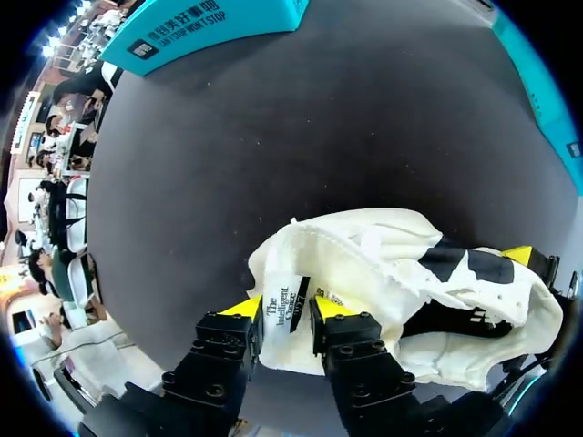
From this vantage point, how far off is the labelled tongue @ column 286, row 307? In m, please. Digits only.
0.110
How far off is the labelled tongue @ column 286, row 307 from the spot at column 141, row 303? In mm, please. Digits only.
323
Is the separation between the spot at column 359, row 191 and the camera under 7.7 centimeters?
No
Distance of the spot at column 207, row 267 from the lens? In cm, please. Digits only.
19.9
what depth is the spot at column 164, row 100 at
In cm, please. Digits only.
21.0
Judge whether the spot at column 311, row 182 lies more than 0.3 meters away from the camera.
No
